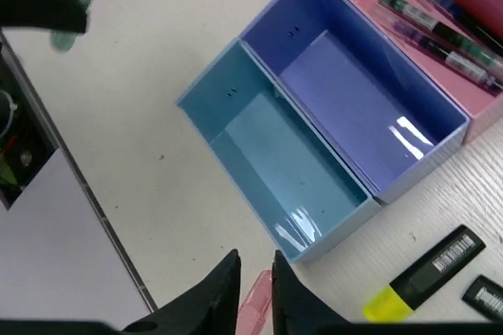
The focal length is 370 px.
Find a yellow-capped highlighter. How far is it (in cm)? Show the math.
Pixel: (416, 285)
Opposite edges: (412, 265), (435, 291)
Apparent size = sqrt((435 - 412)^2 + (291 - 265)^2) = 35 px
True size ≈ 2.5 cm
Depth = focal length * true size / apparent size = 370 * 2.5 / 35 = 26.4 cm
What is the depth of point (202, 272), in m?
0.375
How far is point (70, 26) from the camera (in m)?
0.201
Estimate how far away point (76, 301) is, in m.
0.438
